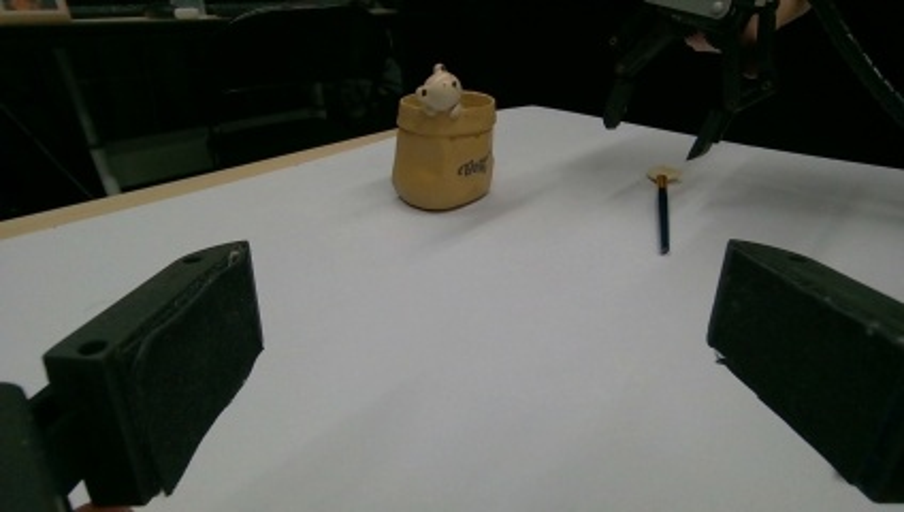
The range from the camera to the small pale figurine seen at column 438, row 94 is 31 centimeters.
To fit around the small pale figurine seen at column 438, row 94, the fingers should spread 3 centimeters.
